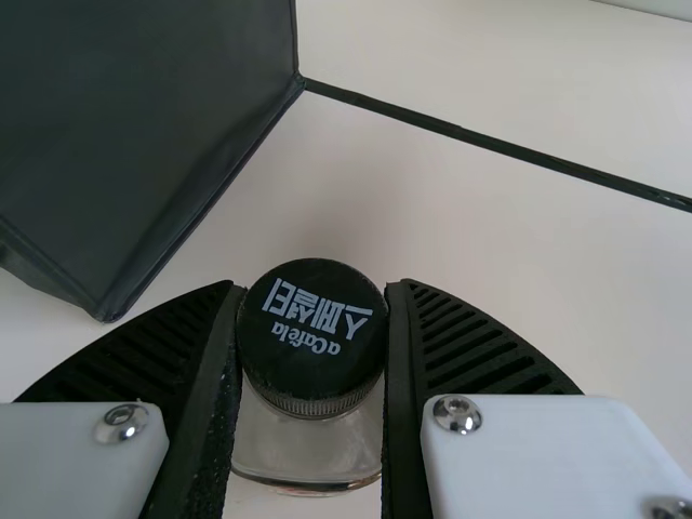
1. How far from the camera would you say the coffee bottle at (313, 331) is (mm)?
around 106 millimetres
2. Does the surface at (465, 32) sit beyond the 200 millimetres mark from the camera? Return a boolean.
true
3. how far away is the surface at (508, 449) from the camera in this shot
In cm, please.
around 6.2 centimetres
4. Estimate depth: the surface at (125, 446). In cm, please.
around 6.3 centimetres
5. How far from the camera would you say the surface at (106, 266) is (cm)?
around 27.5 centimetres
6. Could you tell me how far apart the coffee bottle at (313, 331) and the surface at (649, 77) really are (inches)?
around 19.9 inches
